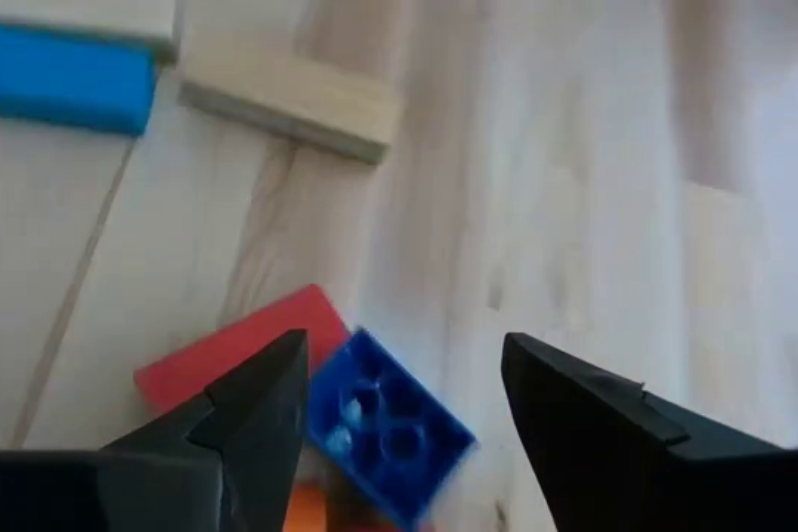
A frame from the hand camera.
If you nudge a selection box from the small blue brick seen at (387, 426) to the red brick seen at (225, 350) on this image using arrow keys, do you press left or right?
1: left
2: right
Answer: 1
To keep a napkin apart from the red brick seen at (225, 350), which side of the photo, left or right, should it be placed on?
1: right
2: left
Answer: 1
